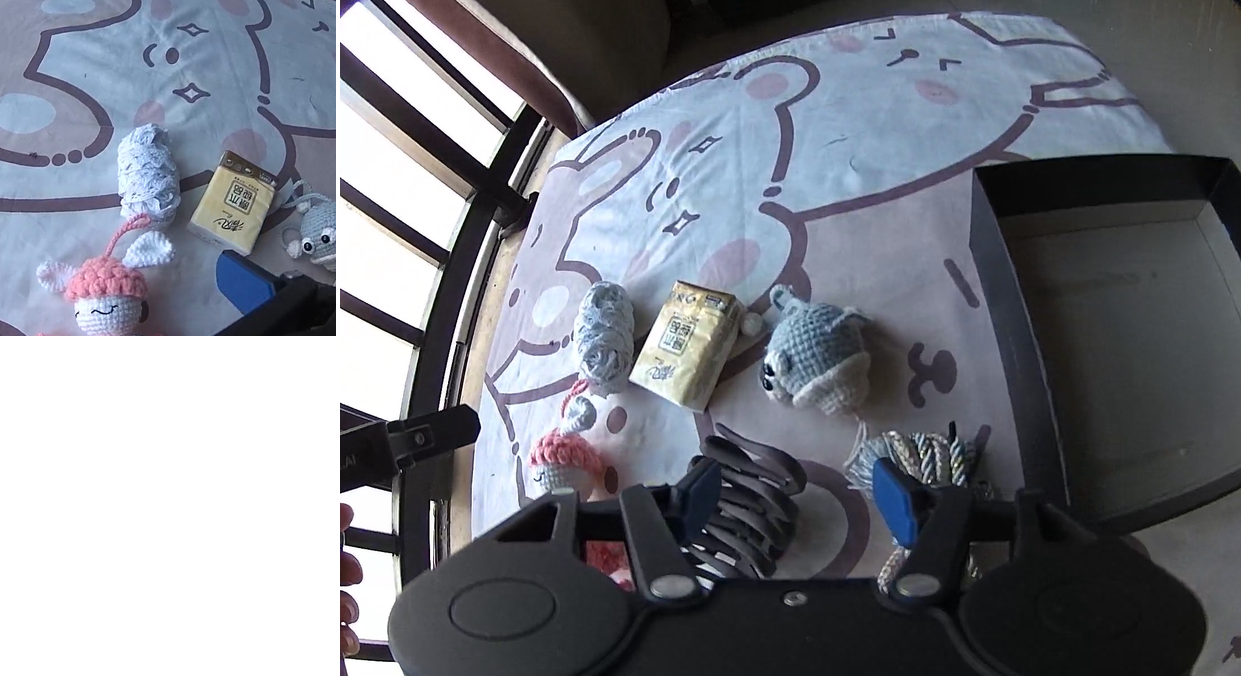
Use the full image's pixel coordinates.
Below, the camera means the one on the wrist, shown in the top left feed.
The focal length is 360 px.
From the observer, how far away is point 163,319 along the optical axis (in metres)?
0.25

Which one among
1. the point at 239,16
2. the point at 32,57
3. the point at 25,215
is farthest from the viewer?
the point at 239,16

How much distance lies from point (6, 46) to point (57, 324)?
0.29m

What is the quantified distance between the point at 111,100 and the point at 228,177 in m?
0.13

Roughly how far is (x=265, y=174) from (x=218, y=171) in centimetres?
4.2

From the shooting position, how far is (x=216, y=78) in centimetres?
37.0

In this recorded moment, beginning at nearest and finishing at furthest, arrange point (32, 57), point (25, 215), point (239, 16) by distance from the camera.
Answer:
point (25, 215) < point (32, 57) < point (239, 16)

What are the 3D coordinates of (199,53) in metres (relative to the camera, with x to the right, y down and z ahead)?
(0.039, -0.127, 0.383)

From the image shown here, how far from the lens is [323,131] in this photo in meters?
0.37

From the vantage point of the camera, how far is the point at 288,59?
414 mm

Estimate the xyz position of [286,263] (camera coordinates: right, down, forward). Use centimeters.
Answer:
(10.7, 8.2, 29.3)

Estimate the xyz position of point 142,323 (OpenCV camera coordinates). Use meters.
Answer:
(-0.015, 0.116, 0.249)

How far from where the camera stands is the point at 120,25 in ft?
1.26

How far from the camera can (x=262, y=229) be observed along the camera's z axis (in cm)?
30.1

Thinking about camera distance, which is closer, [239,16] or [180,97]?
[180,97]

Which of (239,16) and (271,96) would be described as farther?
(239,16)

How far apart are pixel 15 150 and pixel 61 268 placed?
114 millimetres

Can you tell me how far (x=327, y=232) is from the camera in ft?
0.86

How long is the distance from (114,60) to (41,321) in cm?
26.1

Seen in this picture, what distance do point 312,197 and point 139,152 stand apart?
0.16 meters

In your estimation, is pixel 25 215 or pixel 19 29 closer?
pixel 25 215

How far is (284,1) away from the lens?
1.543 feet

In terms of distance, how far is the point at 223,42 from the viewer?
40.1 cm
